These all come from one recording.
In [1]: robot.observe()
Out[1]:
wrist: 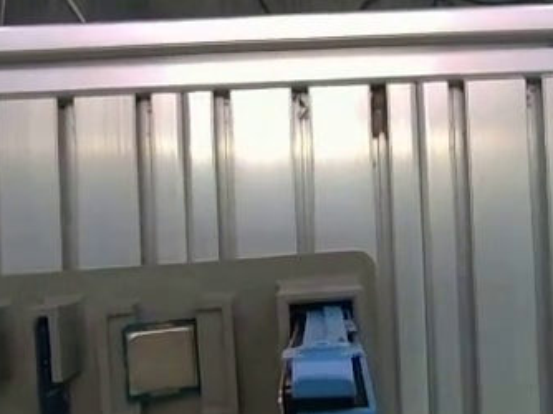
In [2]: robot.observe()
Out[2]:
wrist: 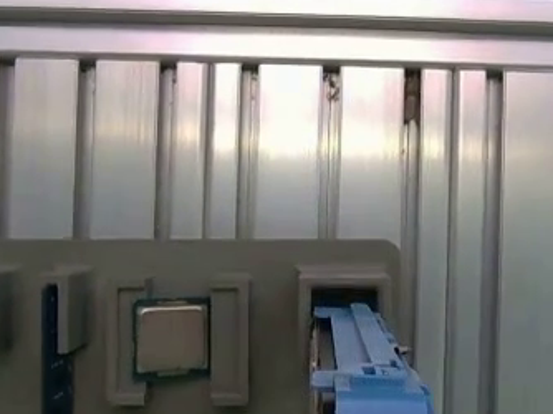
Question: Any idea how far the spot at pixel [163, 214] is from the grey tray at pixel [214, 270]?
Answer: ~40 mm.

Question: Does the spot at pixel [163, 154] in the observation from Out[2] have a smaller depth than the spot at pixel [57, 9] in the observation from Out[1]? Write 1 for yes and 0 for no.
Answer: 1

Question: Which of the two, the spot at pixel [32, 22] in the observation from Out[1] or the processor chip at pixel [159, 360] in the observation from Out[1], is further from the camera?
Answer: The spot at pixel [32, 22] in the observation from Out[1].

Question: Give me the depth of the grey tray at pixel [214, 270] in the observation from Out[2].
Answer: ~313 mm.

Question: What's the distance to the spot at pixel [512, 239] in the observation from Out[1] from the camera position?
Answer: ~328 mm.

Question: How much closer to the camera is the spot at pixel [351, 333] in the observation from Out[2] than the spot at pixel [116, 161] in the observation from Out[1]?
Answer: 149 mm.

